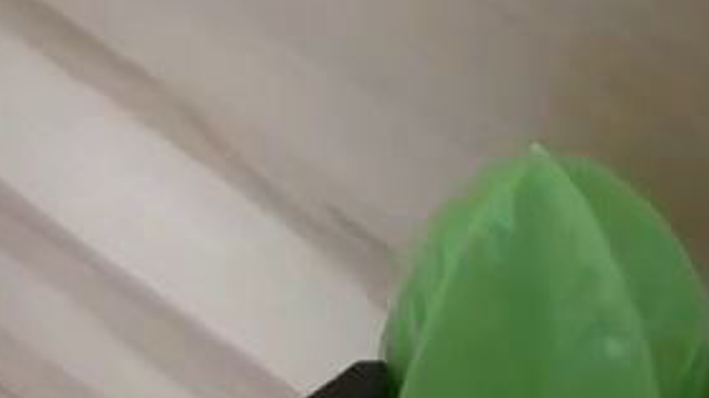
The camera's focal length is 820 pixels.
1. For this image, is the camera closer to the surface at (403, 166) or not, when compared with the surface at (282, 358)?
Yes.
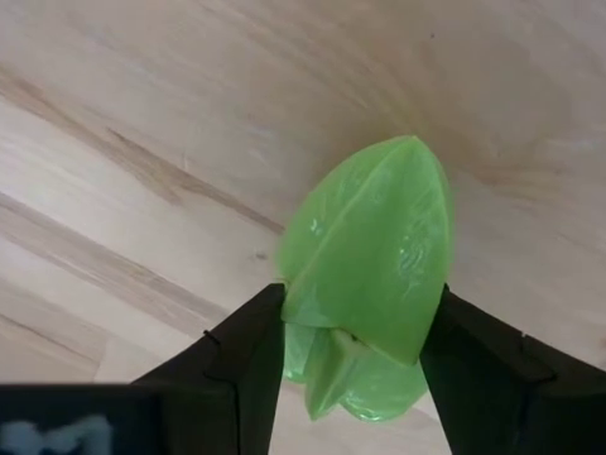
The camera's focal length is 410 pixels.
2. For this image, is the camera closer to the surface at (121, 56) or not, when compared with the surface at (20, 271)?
Yes.
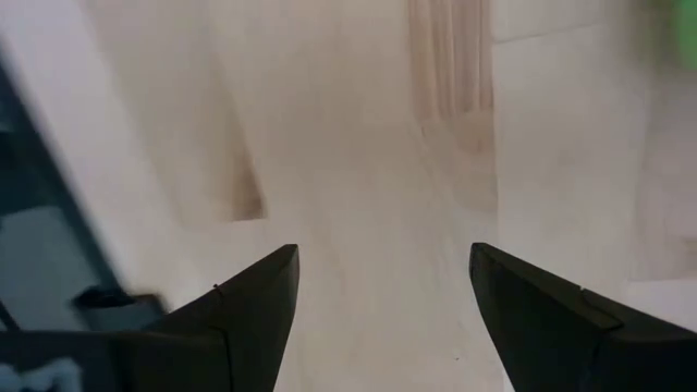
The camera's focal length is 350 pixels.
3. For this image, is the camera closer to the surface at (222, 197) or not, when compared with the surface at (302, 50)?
No.
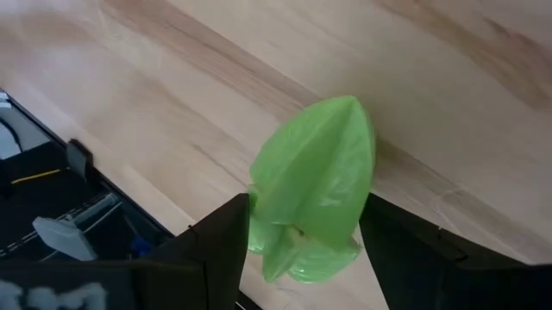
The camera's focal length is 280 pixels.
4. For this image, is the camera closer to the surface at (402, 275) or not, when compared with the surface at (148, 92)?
Yes.
